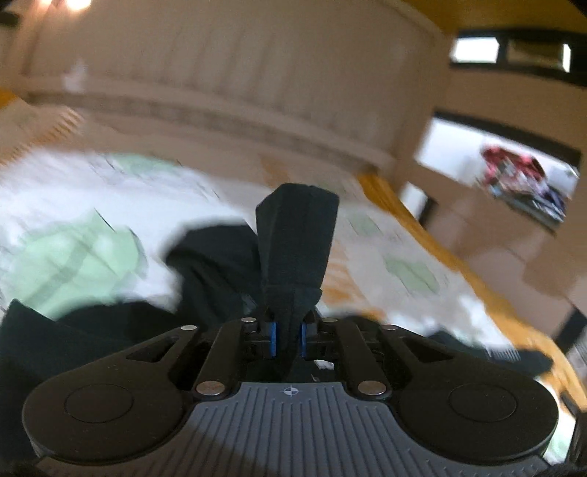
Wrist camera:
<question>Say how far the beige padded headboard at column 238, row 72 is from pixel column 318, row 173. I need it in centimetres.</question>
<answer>51.4 cm</answer>
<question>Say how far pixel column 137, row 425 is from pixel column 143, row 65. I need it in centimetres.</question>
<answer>116.5 cm</answer>
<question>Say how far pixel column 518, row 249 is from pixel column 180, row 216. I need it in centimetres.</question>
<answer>87.2 cm</answer>
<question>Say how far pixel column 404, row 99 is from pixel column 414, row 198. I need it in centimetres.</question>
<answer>48.6 cm</answer>
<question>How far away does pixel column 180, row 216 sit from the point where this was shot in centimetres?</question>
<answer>45.5 cm</answer>
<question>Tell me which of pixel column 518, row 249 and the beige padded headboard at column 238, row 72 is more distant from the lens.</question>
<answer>The beige padded headboard at column 238, row 72</answer>
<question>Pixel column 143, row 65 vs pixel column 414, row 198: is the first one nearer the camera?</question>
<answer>Yes</answer>
